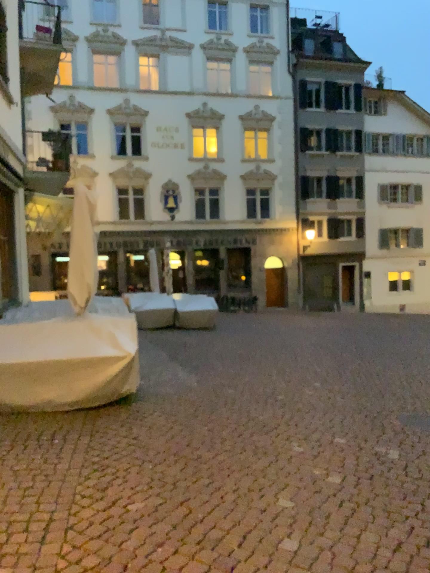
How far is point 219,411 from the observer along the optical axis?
491cm

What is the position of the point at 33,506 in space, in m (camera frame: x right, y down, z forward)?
(-1.08, 1.35, 2.89)

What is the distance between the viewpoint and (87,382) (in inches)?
190

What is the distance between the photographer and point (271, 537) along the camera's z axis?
2.56 metres

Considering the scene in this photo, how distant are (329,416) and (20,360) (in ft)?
10.3

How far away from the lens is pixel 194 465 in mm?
3529

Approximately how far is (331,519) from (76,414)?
2.81 metres

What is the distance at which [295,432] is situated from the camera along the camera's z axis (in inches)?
173

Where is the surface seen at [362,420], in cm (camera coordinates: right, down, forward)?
(148, 140, 478)

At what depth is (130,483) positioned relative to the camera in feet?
10.5

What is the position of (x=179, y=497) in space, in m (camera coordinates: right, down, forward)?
(-0.22, 1.36, 3.01)

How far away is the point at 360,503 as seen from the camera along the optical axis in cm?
300

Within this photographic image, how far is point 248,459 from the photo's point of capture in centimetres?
370

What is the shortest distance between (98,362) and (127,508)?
227cm

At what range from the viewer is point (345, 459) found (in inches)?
148
